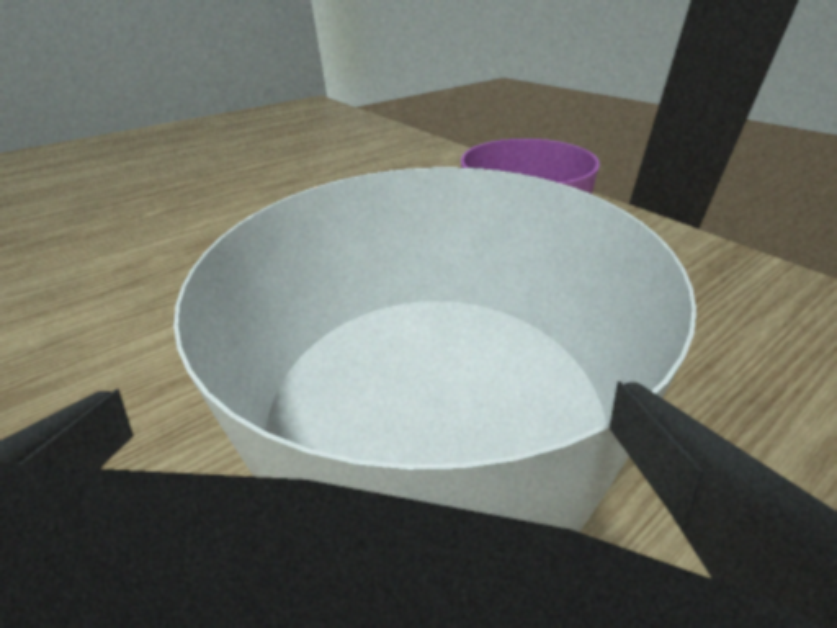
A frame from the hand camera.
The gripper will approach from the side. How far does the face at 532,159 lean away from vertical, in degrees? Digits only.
1
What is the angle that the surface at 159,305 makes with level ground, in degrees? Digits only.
0
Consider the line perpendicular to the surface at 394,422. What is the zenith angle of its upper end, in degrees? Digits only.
0
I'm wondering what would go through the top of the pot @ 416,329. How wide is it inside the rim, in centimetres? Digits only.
18.9
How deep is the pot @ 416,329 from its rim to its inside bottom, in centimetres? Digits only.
9.6
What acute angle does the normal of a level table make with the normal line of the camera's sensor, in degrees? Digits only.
51
